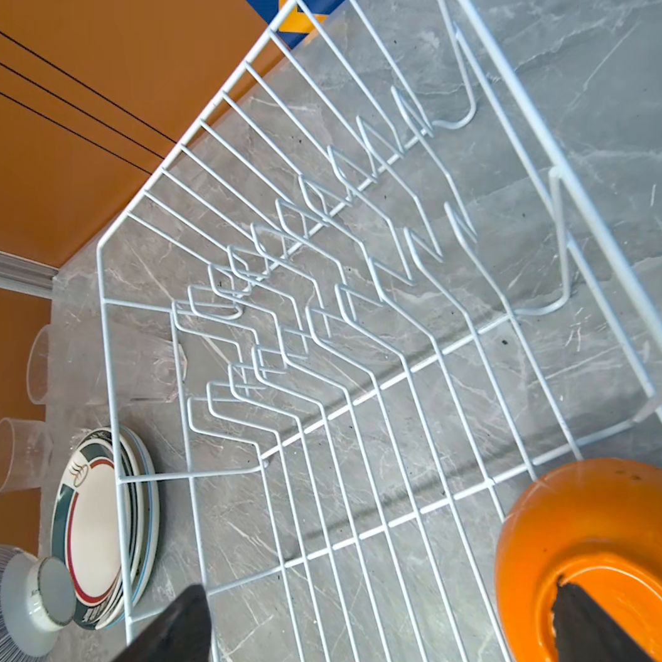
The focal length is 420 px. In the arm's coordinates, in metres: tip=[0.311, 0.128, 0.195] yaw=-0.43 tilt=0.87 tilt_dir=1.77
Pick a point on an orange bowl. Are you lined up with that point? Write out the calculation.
Orange bowl: at (610, 526)
Spot straight below the gripper: (523, 529)
Offset right in the picture ~ 0.034 m
Offset up in the picture ~ 0.005 m
Picture right, in the arm's axes = (cos(yaw), sin(yaw)) = (cos(-0.43), sin(-0.43)) = (0.909, -0.417)
Picture up, in the arm's axes = (-sin(yaw), cos(yaw)) = (0.417, 0.909)
Move = offset right * picture right + offset up * picture up = 0.034 * (0.909, -0.417) + 0.005 * (0.417, 0.909) = (0.033, -0.010) m
New position = tip + move = (0.311, 0.128) + (0.033, -0.010) = (0.344, 0.118) m
Length of the move = sqrt(0.033**2 + (-0.010)**2) = 0.034 m
Lined up (within 0.02 m)? 0.034 >= 0.02, so no
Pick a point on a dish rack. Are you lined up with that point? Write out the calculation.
Dish rack: at (364, 307)
Spot straight below the gripper: (523, 529)
Offset right in the picture ~ -0.136 m
Offset up in the picture ~ 0.141 m
Picture right, in the arm's axes = (cos(yaw), sin(yaw)) = (cos(-0.43), sin(-0.43)) = (0.909, -0.417)
Picture up, in the arm's axes = (-sin(yaw), cos(yaw)) = (0.417, 0.909)
Move = offset right * picture right + offset up * picture up = -0.136 * (0.909, -0.417) + 0.141 * (0.417, 0.909) = (-0.065, 0.185) m
New position = tip + move = (0.311, 0.128) + (-0.065, 0.185) = (0.246, 0.313) m
Length of the move = sqrt((-0.065)**2 + 0.185**2) = 0.196 m
Lined up (within 0.02 m)? 0.196 >= 0.02, so no
